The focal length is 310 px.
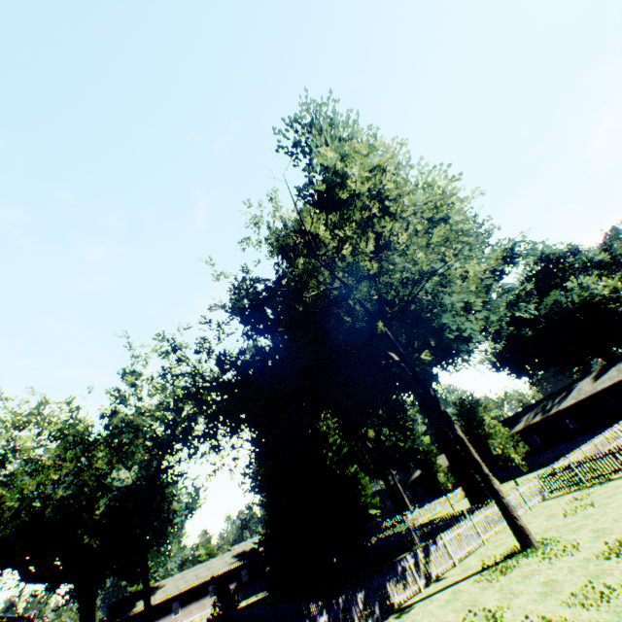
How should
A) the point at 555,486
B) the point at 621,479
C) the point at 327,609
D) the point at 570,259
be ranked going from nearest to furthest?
1. the point at 327,609
2. the point at 621,479
3. the point at 555,486
4. the point at 570,259

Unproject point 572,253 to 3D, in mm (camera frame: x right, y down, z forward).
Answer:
(44241, -9768, 52531)

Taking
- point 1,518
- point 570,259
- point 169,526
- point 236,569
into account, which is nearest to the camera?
point 1,518

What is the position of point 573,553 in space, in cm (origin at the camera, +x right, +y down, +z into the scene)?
(874, 806, 1034)

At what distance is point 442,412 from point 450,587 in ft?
22.5

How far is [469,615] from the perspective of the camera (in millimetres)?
9477

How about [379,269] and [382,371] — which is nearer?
[379,269]

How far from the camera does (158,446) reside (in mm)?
33562

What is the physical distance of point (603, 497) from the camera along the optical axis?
14.8 meters

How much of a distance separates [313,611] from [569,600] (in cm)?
1060

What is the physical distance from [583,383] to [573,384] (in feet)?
6.55

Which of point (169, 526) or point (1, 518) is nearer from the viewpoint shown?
point (1, 518)

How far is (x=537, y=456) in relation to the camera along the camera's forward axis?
132 feet

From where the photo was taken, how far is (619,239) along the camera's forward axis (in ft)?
258

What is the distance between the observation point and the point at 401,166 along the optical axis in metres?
22.9

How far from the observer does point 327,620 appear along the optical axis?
11.8 m

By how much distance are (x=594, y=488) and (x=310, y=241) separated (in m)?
20.5

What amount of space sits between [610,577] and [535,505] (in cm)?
1404

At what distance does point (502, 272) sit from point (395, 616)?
3701 cm

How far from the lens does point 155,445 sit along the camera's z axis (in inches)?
1251

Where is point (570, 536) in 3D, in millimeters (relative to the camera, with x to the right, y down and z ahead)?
(9907, 8611, 11852)

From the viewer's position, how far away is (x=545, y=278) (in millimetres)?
57375

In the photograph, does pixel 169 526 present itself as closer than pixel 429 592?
No
